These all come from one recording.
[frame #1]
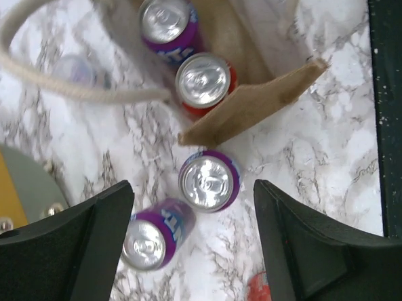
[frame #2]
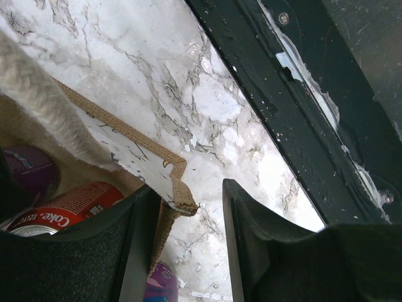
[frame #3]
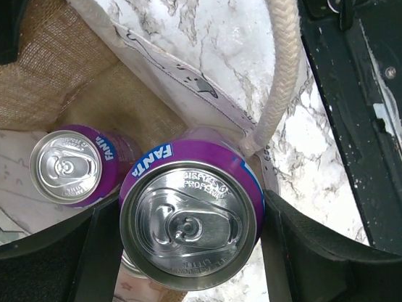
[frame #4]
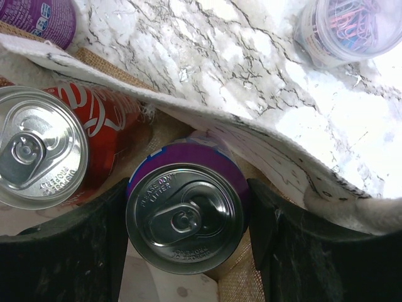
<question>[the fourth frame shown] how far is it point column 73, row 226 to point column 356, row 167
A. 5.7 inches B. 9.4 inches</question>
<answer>B.</answer>
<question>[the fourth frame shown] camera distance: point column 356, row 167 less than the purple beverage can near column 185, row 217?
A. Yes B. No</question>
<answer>B.</answer>
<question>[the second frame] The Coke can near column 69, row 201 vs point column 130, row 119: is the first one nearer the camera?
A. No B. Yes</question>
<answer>B.</answer>
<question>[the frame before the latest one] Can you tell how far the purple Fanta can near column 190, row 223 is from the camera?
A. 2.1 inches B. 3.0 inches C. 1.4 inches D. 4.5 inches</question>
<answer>D.</answer>
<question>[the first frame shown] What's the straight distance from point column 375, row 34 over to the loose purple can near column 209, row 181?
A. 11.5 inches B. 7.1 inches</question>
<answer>A.</answer>
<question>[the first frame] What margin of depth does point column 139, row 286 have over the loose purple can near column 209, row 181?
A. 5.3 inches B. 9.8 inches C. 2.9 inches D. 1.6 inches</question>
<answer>A.</answer>
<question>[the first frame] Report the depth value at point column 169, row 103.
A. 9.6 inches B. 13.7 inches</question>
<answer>A.</answer>
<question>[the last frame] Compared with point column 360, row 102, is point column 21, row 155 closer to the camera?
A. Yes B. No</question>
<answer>A.</answer>
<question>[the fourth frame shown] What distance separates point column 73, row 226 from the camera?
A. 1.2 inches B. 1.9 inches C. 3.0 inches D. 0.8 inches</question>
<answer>C.</answer>
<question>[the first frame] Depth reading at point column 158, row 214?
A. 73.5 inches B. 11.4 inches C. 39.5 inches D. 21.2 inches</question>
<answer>B.</answer>
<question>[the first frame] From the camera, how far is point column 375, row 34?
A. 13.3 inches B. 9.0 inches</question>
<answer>A.</answer>
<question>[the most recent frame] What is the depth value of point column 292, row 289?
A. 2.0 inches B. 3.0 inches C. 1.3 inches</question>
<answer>B.</answer>
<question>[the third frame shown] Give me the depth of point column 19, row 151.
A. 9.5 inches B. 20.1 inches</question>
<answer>A.</answer>
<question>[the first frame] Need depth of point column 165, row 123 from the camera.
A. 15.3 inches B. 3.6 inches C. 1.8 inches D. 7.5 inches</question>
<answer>A.</answer>
